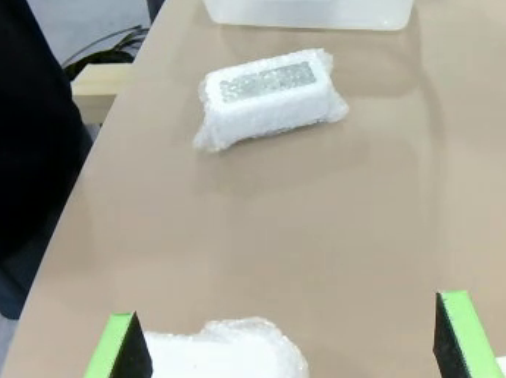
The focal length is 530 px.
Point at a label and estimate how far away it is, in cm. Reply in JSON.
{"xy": [267, 82], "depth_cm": 60.4}
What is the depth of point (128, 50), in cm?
219.6
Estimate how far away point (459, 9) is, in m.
0.753
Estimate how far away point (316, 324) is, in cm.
47.7
